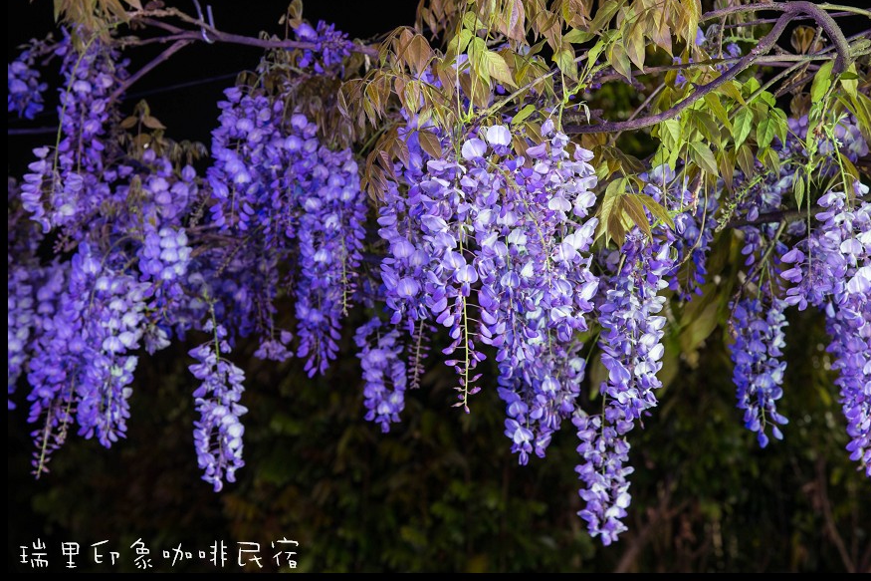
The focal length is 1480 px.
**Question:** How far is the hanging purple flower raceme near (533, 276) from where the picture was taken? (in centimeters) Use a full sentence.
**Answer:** The hanging purple flower raceme near (533, 276) sits 125 cm from the camera.

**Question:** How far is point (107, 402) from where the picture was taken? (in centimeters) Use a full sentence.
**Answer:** Point (107, 402) sits 161 cm from the camera.

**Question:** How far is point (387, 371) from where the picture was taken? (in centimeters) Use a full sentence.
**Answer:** Point (387, 371) sits 162 cm from the camera.

